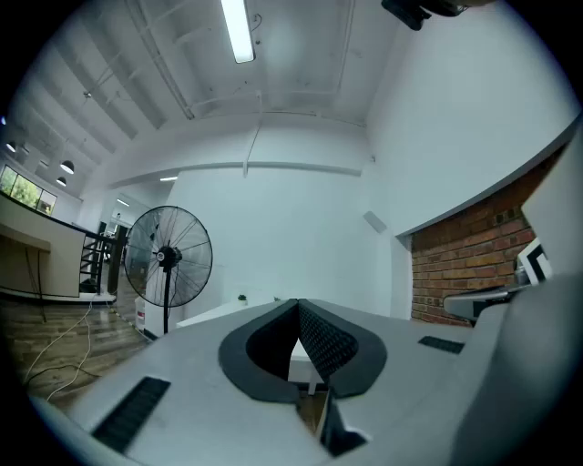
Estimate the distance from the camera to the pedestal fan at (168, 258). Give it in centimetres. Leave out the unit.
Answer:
79.9
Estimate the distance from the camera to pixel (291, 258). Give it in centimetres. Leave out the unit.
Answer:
108.9
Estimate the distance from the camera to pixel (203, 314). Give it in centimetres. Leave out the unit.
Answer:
63.0
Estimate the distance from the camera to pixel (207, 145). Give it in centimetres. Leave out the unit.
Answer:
142.7
